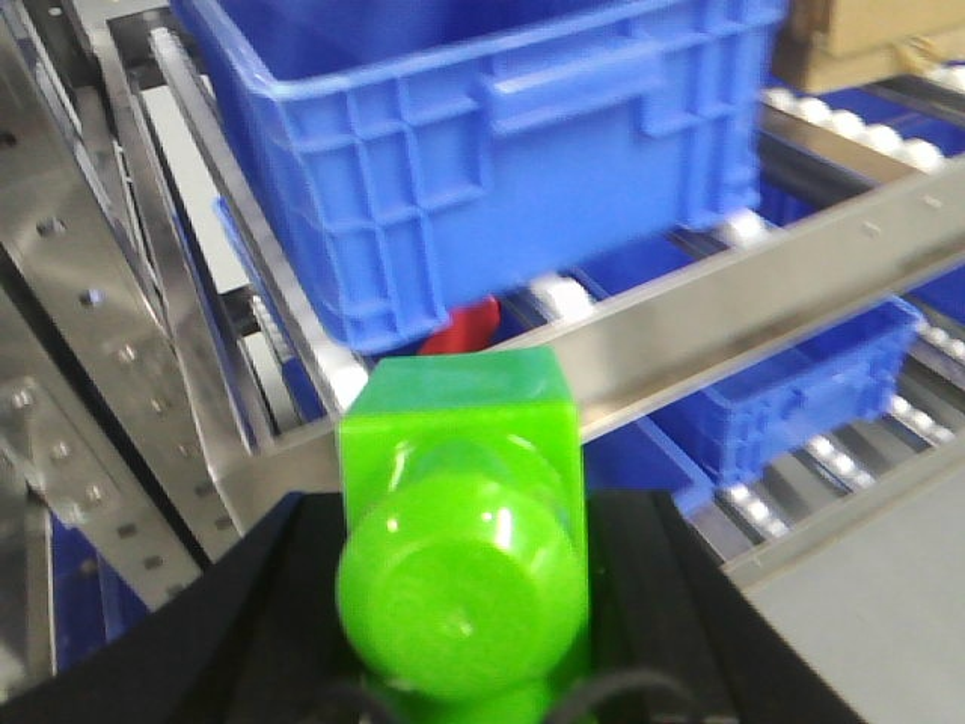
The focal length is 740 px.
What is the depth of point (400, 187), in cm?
41.4
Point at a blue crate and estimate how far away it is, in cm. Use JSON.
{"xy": [441, 151], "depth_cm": 41.1}
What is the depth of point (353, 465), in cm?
10.1
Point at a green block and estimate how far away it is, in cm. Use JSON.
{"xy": [463, 595], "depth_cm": 8.3}
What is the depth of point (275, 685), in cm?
8.1
